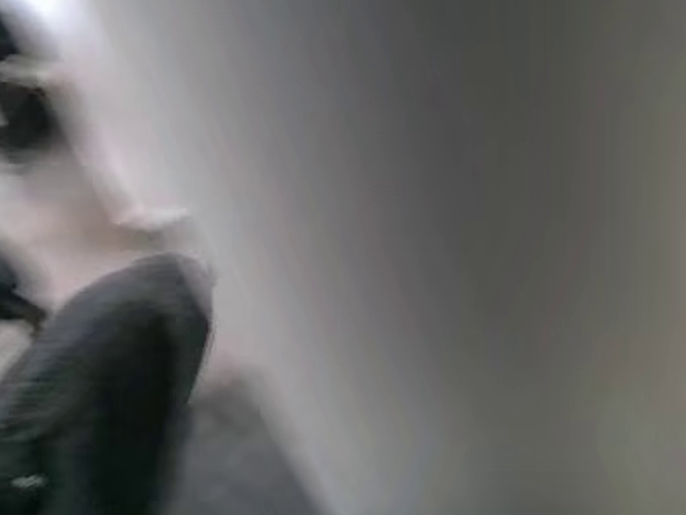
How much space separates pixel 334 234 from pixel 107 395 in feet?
0.09

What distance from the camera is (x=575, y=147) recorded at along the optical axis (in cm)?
5.3

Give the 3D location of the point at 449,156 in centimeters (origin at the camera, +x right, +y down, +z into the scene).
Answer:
(0.8, -0.8, 5.4)

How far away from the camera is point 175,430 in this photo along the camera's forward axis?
8.3cm

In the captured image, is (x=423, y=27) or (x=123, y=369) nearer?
(x=423, y=27)

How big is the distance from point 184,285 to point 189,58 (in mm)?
35

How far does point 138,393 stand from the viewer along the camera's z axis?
7.6cm

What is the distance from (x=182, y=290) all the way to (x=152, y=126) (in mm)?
27

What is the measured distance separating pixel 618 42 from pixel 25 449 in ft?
0.19

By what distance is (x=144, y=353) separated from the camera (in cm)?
7.6

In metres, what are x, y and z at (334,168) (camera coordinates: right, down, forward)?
(-0.001, -0.007, 0.057)

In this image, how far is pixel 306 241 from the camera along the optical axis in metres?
0.06

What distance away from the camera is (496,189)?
2.19 inches

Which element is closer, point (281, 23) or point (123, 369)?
point (281, 23)

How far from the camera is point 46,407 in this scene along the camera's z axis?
2.61 inches

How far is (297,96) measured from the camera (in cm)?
5.4

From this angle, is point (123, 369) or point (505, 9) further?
point (123, 369)

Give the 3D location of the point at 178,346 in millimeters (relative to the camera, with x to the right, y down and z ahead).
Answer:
(-18, 10, 81)

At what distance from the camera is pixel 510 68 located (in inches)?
1.97

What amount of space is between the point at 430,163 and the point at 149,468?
0.152 ft
